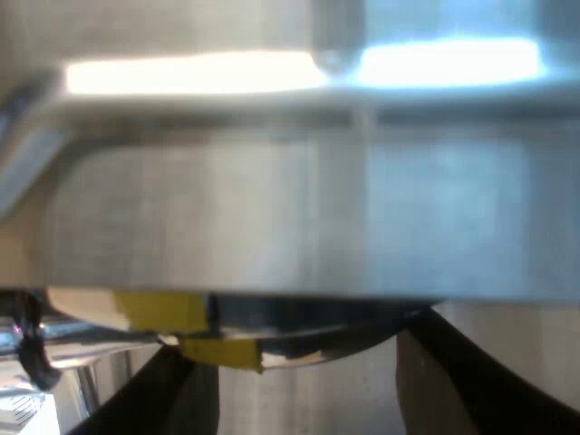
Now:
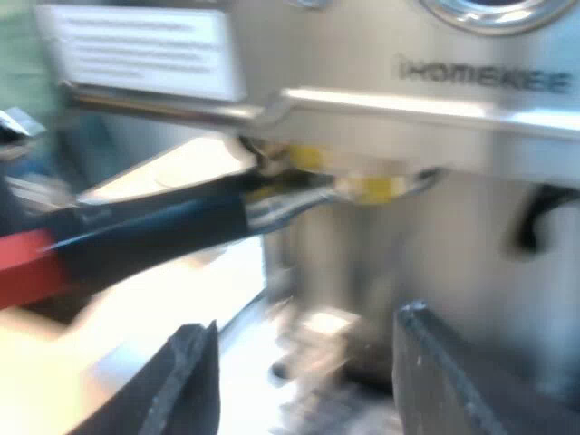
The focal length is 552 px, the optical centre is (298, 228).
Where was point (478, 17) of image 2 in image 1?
out of view
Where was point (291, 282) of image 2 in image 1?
out of view
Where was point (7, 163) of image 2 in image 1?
out of view
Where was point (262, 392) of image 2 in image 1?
out of view
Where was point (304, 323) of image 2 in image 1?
out of view
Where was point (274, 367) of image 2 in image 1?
out of view
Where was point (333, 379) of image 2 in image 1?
out of view
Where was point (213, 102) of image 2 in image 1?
out of view
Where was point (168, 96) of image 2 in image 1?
out of view
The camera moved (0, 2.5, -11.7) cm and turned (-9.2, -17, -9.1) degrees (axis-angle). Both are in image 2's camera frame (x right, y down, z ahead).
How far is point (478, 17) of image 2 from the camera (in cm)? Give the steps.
Same point in image 1: out of view, so can't triangulate
Depth by eye ≈ 12.5 cm
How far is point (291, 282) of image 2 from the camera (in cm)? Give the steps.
Same point in image 1: out of view, so can't triangulate
Depth by eye ≈ 35.3 cm
